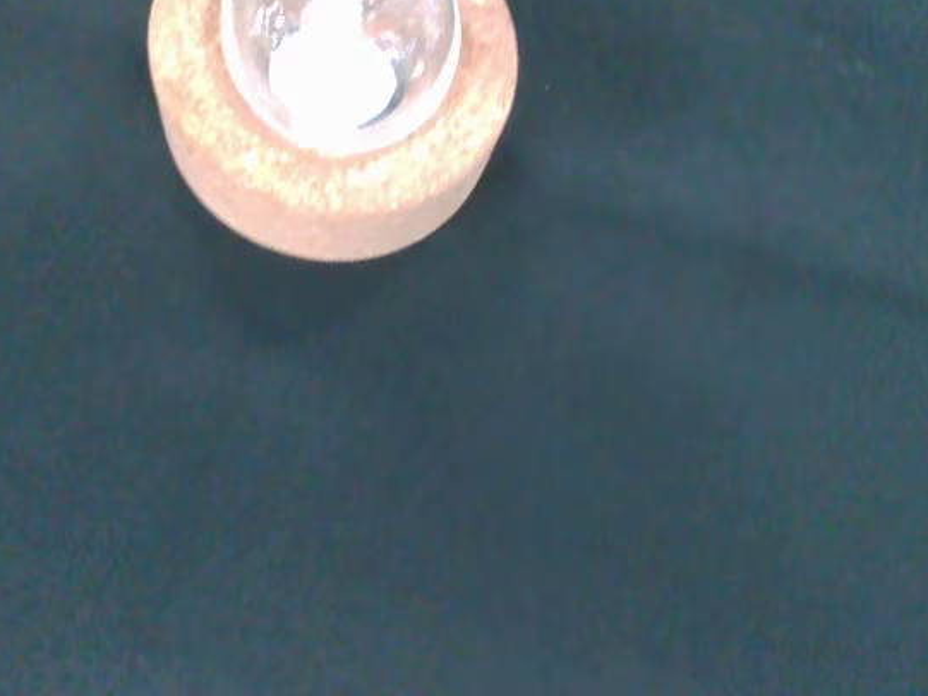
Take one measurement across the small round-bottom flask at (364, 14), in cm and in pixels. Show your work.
Physical span ≈ 5.0 cm
Endpoints: (222, 14), (458, 14)
Apparent span = 458 − 222 = 236 px
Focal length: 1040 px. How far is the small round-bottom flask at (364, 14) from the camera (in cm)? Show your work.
Distance from the camera = focal length × physical span / apparent span = 1040 × 5.0 / 236 = 22.0 cm
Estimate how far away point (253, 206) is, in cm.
22.3
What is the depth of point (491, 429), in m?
0.238
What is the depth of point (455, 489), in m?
0.232
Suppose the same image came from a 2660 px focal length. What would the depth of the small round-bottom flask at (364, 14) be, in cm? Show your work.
Distance from the camera = focal length × physical span / apparent span = 2660 × 5.0 / 236 = 56.4 cm
